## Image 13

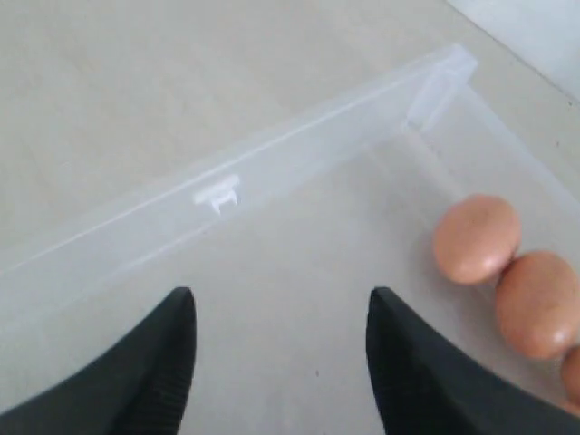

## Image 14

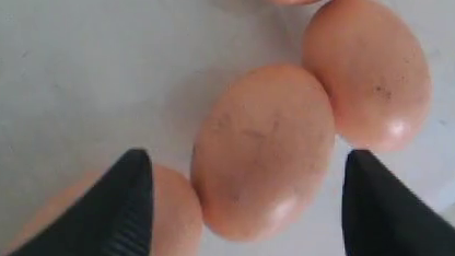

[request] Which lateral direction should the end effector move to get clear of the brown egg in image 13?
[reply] left
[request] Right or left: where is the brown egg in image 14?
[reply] right
